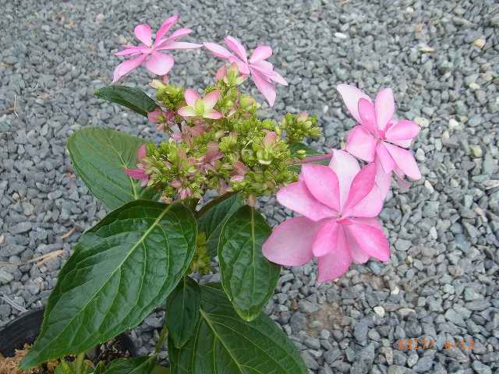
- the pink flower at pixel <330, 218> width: 0.065 meters
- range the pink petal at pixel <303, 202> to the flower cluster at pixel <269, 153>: 0.032 meters
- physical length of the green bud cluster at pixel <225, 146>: 0.099 meters
